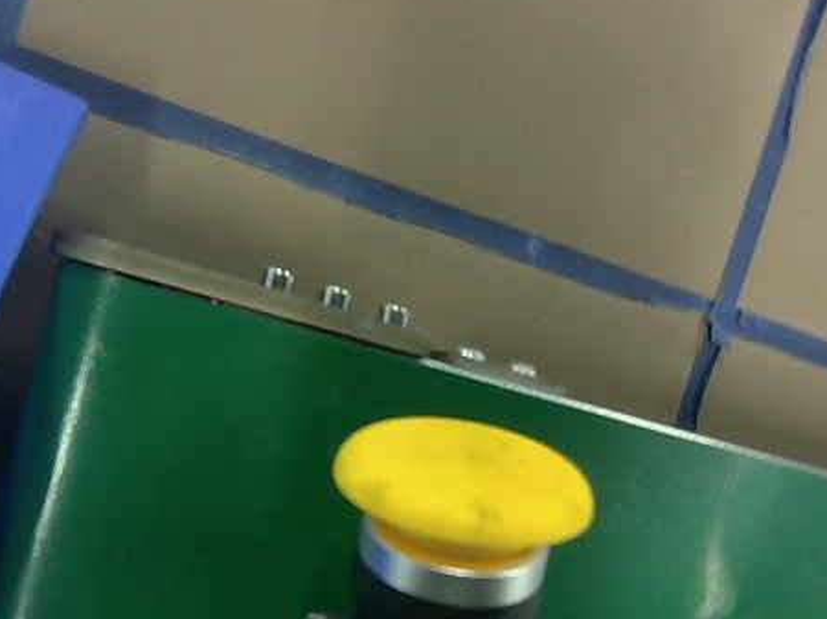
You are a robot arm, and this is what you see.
Q1. i wonder if the yellow button near (465, 491) is wider than 4 in
(Y/N)
A1. N

